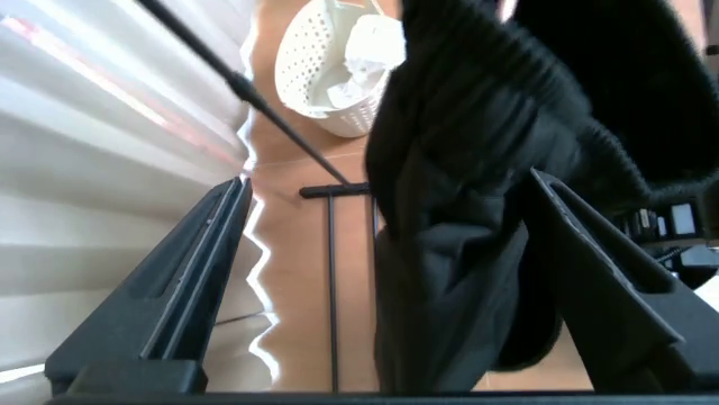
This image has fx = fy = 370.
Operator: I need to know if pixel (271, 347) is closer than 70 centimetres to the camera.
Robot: No.
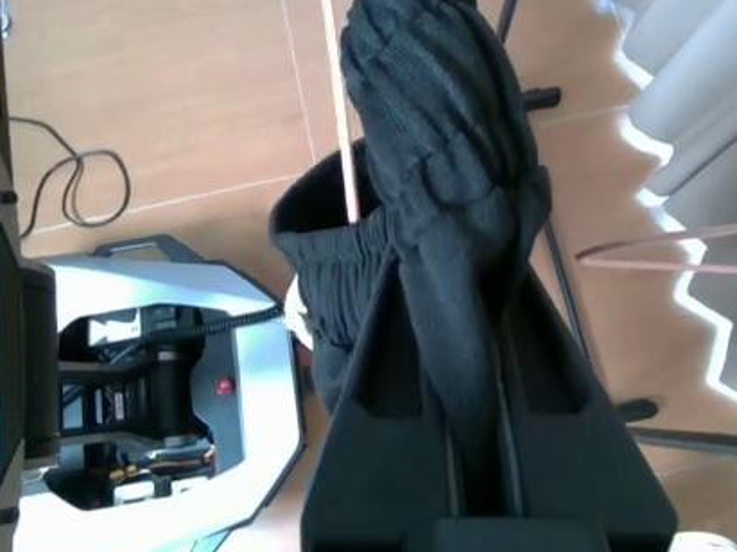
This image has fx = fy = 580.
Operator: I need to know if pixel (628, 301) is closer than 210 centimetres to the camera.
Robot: Yes.
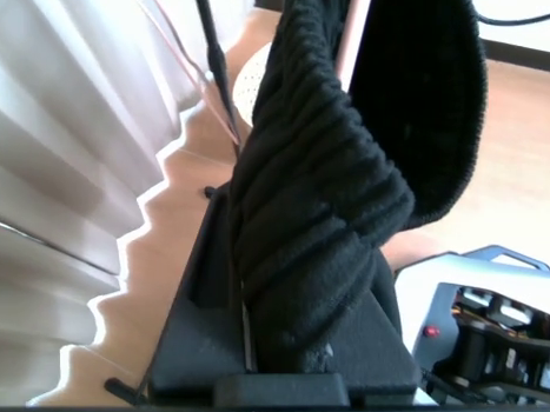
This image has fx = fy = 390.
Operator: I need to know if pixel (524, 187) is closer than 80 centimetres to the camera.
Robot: No.
